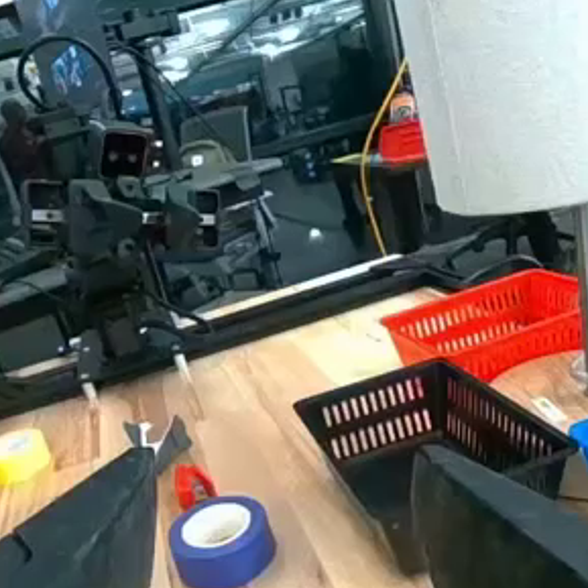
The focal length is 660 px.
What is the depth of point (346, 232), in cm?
374.7
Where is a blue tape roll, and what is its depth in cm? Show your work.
Position in the image: (222, 538)
Opposite edges: (175, 559), (270, 528)
Size in the image = √((270 - 175)² + (559 - 528)²) = 100 px
Physical size ≈ 5.7 cm
Distance = focal length · physical size / size in the image = 660 · 5.7 / 100 = 37.6 cm
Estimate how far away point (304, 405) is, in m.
0.442
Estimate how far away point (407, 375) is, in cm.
44.9
